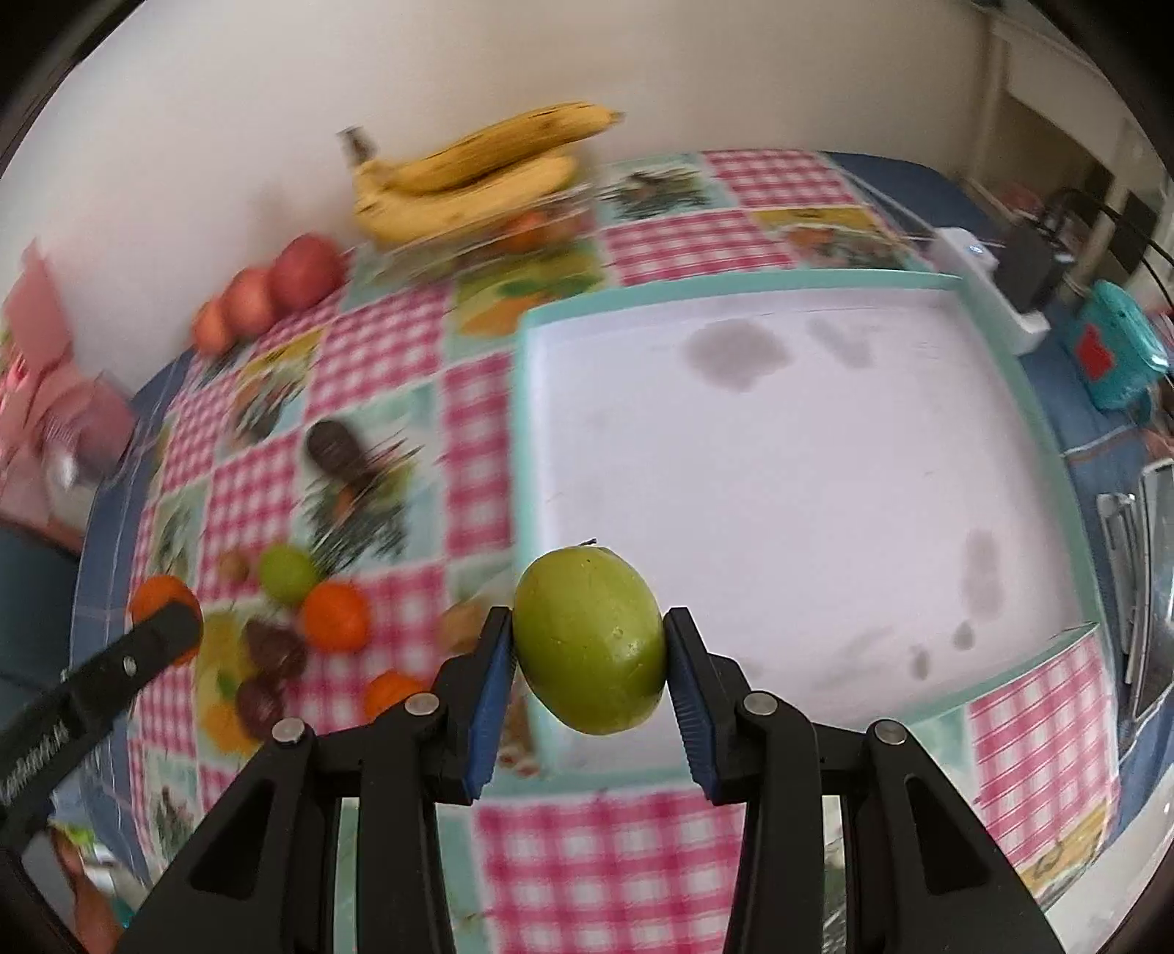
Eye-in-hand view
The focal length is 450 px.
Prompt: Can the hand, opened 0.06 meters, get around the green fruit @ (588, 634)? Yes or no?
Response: Yes

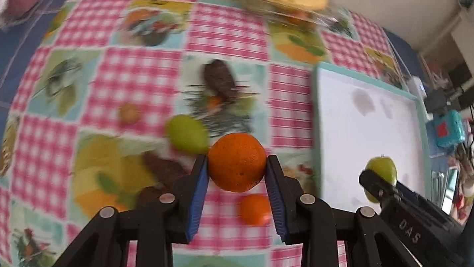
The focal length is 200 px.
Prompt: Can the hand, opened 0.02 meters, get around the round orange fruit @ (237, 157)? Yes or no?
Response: No

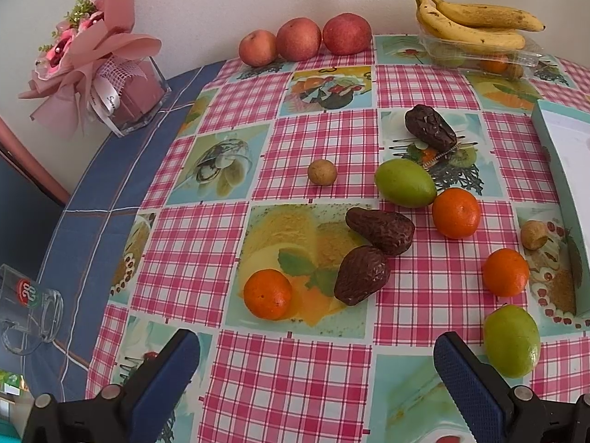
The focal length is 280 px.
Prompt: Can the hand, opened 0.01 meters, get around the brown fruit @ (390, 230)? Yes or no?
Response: No

